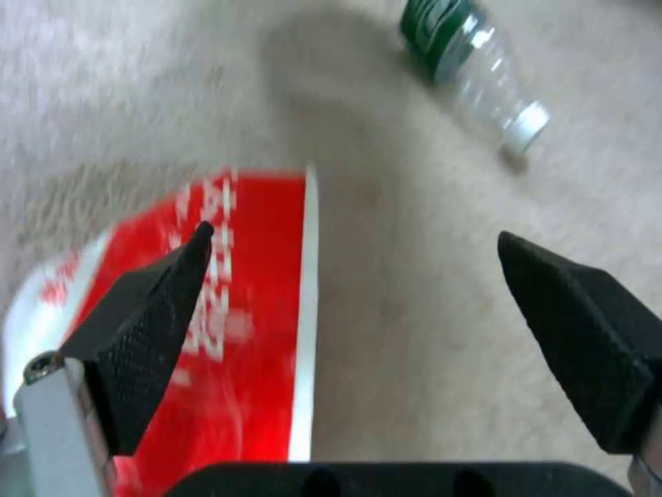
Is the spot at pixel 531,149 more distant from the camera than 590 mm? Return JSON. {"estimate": false}
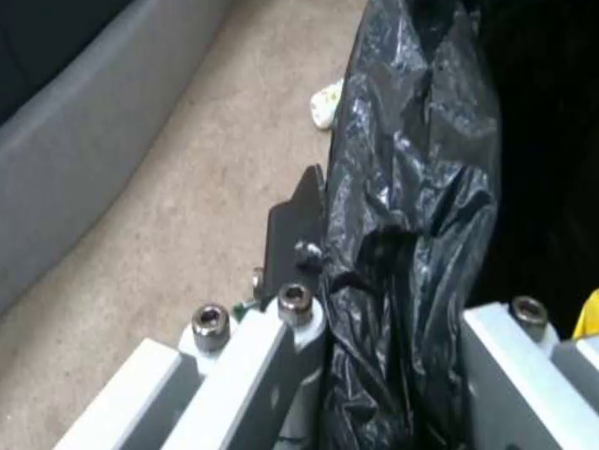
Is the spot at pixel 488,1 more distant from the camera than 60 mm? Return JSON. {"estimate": true}
